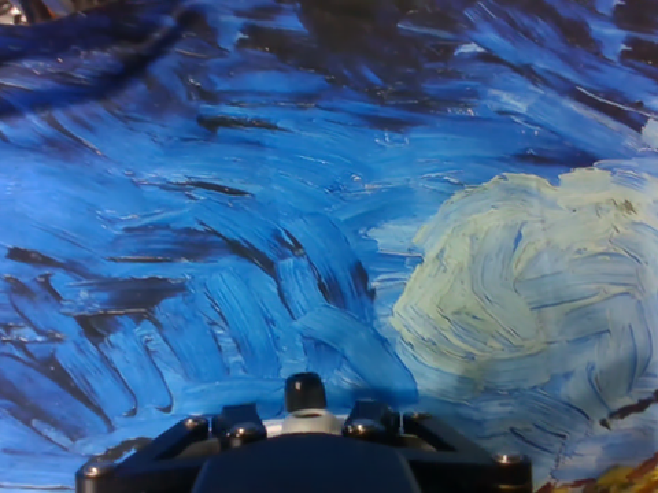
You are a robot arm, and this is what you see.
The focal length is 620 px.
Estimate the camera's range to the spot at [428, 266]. 432 mm
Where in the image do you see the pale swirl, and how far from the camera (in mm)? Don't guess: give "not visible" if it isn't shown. [546, 296], 435 mm
